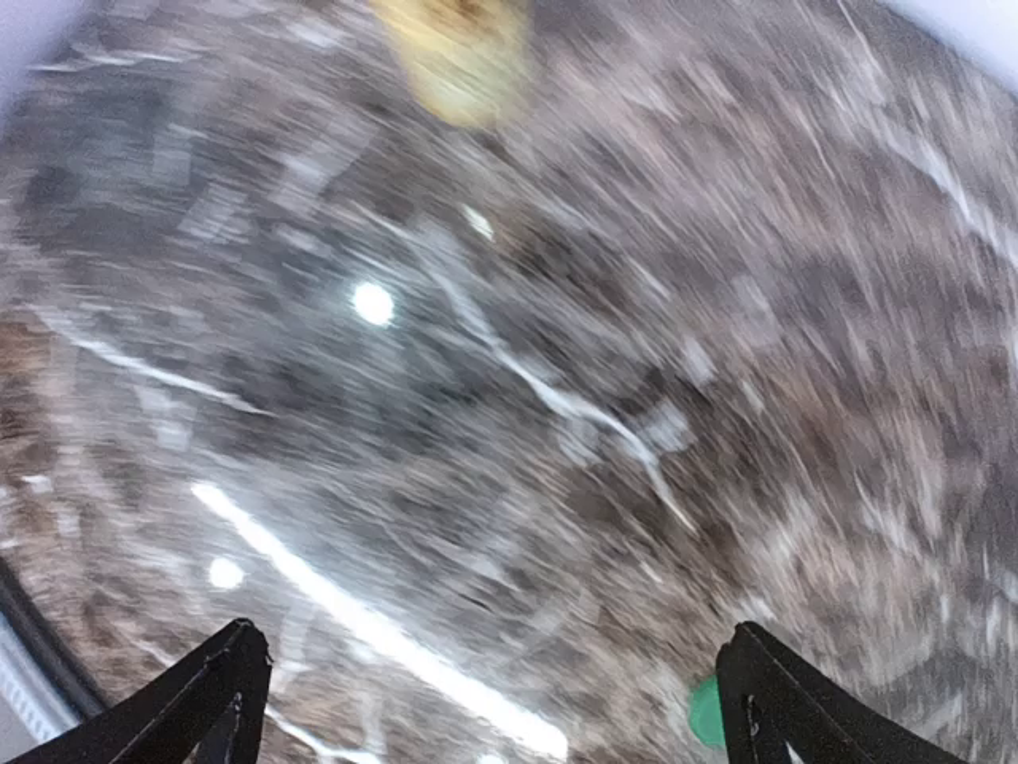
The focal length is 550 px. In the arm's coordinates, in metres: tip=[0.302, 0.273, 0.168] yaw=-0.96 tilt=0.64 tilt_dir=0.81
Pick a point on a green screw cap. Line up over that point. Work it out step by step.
Green screw cap: pixel (705, 704)
Spot straight below the gripper: (544, 553)
Error right in the image ≈ 0.078 m
Error up in the image ≈ -0.077 m
Image right, in the arm's axes = (cos(yaw), sin(yaw)) = (cos(-0.96), sin(-0.96)) = (0.574, -0.819)
Image up, in the arm's axes = (-sin(yaw), cos(yaw)) = (0.819, 0.574)
Move = error right * image right + error up * image up = 0.078 * (0.574, -0.819) + (-0.077) * (0.819, 0.574) = (-0.018, -0.108) m
New position = tip + move = (0.302, 0.273) + (-0.018, -0.108) = (0.284, 0.165) m
Distance to move = sqrt((-0.018)^2 + (-0.108)^2) = 0.109 m
Lined up before moving (within 0.02 m)? 0.109 >= 0.02, so no
